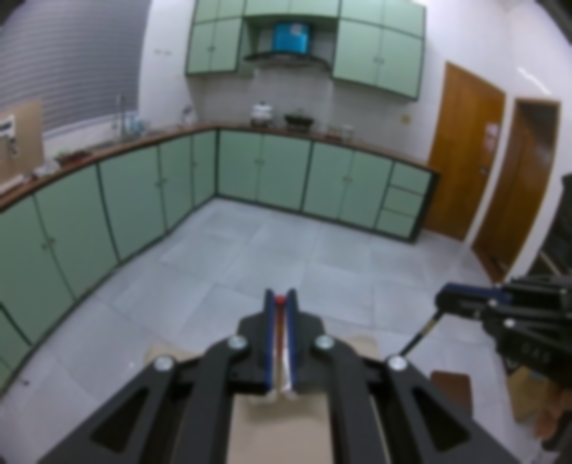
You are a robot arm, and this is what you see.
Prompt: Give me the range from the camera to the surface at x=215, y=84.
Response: approximately 2.38 meters

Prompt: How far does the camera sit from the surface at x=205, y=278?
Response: approximately 1.42 meters

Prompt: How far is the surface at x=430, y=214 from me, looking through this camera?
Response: approximately 2.46 meters

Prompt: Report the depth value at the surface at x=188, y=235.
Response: approximately 1.80 meters

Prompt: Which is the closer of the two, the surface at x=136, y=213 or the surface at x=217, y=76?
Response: the surface at x=136, y=213

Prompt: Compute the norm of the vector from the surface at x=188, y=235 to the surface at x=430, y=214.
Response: approximately 2.63 meters

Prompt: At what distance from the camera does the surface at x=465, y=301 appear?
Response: approximately 0.13 meters

